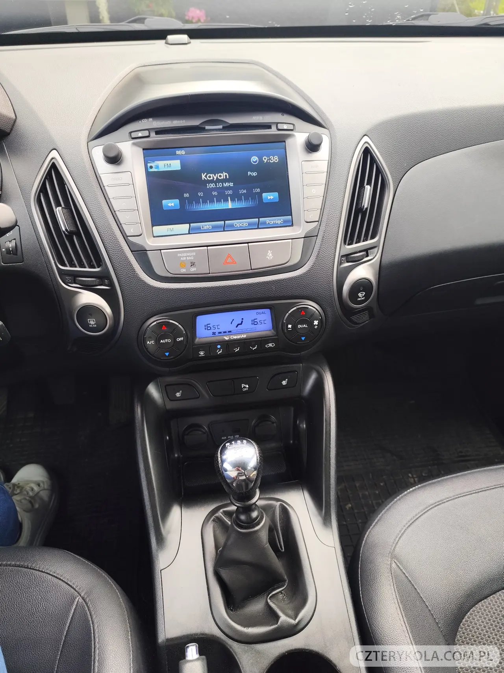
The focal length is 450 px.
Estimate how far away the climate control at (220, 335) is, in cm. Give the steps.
Edges: (139, 340), (324, 322)
Real size ≈ 20.2 cm
Apparent size = √((324 - 139)² + (340 - 322)²) = 186 px
Distance from the camera = focal length × real size / apparent size = 450 × 20.2 / 186 = 48.9 cm
